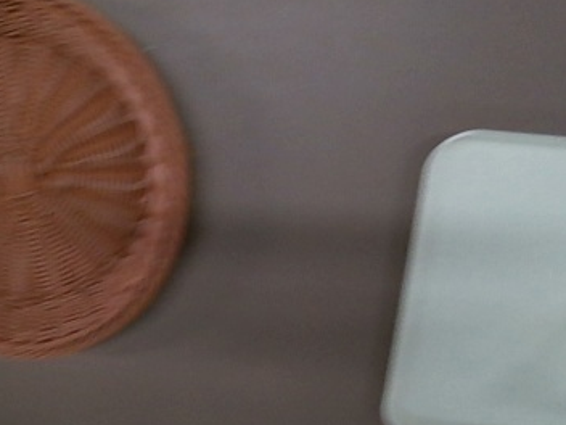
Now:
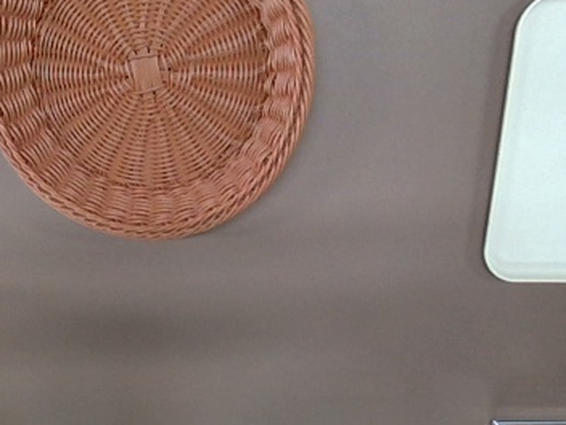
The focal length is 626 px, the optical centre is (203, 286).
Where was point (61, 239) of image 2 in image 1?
out of view
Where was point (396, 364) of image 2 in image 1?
out of view
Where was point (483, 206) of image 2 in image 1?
[386, 353]
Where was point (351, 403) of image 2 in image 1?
out of view
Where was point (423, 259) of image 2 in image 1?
[318, 403]
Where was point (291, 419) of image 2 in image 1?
out of view
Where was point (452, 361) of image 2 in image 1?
out of view
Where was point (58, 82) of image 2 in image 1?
out of view
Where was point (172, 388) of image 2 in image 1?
out of view
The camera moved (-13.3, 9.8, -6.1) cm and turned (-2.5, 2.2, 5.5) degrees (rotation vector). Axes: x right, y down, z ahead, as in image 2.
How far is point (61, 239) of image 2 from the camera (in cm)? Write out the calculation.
Same point in image 1: out of view, so can't triangulate
Depth by eye: about 65.2 cm
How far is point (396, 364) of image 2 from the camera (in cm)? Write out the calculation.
Same point in image 1: out of view, so can't triangulate
Depth by eye: about 67.3 cm
